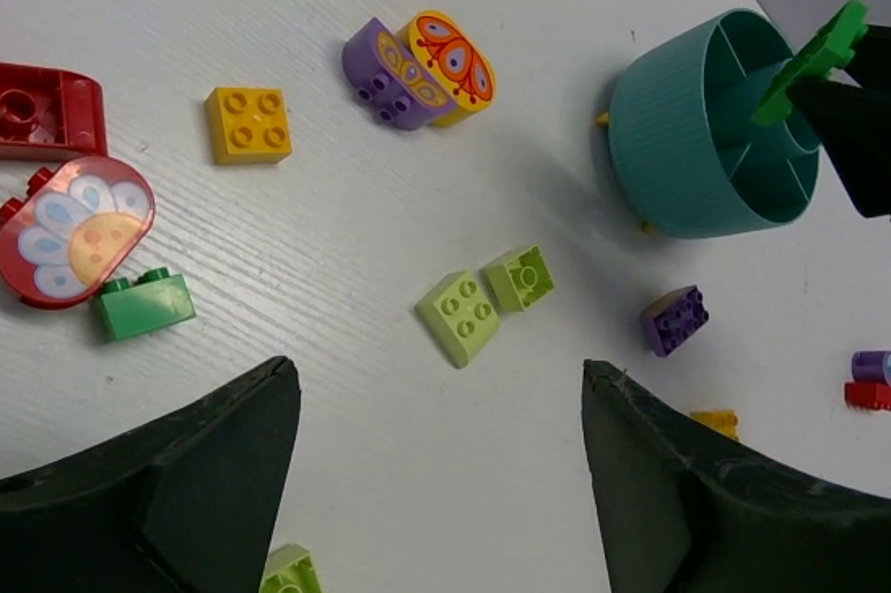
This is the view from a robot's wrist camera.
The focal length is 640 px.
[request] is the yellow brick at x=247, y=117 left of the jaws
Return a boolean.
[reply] true
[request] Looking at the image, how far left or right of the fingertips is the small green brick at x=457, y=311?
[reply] That's 0.1in to the right.
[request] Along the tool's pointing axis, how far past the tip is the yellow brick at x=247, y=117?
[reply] I'd say 6.7in.
